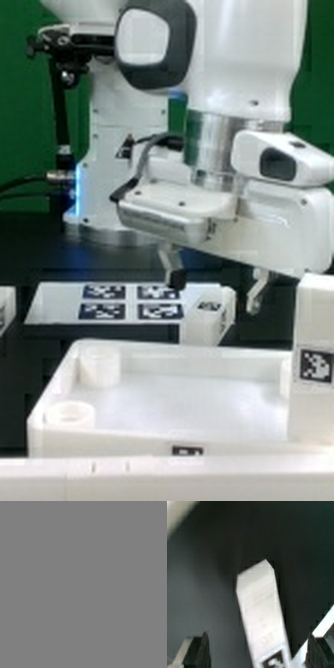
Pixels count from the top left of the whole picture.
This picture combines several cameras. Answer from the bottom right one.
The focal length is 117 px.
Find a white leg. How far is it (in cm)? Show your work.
Pixel: (262, 613)
Edge pixels: (242, 620), (282, 612)
Span in the image = sqrt((282 - 242)^2 + (620 - 612)^2) = 41 px
Physical span: about 3.3 cm
Distance = focal length * physical span / span in the image = 117 * 3.3 / 41 = 9.4 cm
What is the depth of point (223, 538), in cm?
11.5
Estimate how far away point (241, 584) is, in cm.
10.1
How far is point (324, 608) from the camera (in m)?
0.133
